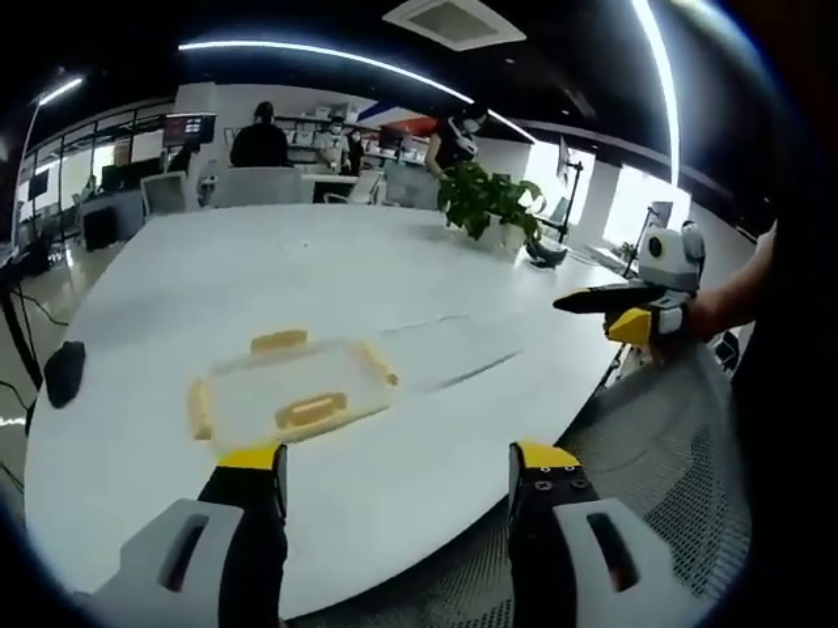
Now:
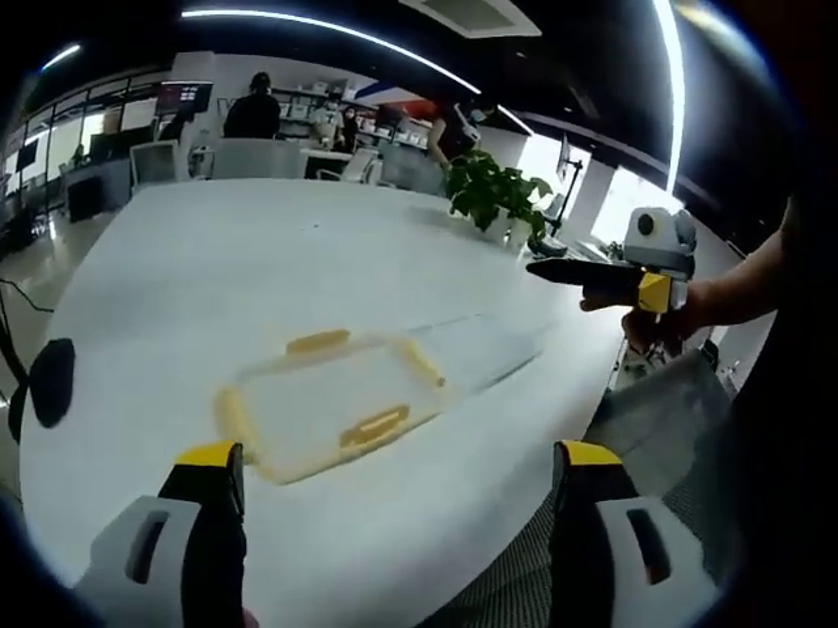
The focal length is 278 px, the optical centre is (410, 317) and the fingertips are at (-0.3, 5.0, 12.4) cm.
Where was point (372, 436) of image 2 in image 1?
[308, 420]
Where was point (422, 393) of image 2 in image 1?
[372, 388]
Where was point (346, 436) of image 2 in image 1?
[281, 417]
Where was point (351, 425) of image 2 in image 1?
[284, 407]
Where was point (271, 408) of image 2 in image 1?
[231, 396]
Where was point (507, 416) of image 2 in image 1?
[461, 414]
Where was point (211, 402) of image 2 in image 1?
[186, 392]
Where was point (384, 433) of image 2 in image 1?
[321, 419]
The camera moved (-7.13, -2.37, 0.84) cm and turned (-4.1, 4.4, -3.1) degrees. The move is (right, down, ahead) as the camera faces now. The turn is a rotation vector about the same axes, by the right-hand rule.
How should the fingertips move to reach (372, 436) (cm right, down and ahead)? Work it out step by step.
In image 1: (308, 420)
Lens distortion: too large to triangulate
Estimated depth: about 18.5 cm
Right of the camera: about -2.7 cm
Down from the camera: about 8.5 cm
Offset = (right, down, depth) - fingertips = (-2.7, 8.5, 18.5) - (-0.3, 5.0, 12.4) = (-2.4, 3.5, 6.1) cm
Between the fingers? no
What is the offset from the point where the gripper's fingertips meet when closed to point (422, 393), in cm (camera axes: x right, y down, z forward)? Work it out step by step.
In image 1: (372, 388)
Lens distortion: small
Corrected for the turn = (372, 388) rotated by (4.1, -4.4, 3.1) degrees = (347, 365)
Shift in x = 347 - 422 = -75 px
Pixels from centre = 347 - 410 = -63 px
Depth = (focal length * move right - pixels from centre * move ahead) / shift = (278 * (-7.13) - (-63) * 0.84) / (-75) = (-1982.14 - (-52.92)) / (-75) = -1929.22 / (-75) = 25.7 cm
Right of the camera: about 1.1 cm
Down from the camera: about 7.2 cm
Offset = (right, down, depth) - fingertips = (1.1, 7.2, 25.7) - (-0.3, 5.0, 12.4) = (1.4, 2.2, 13.3) cm
Between the fingers? no
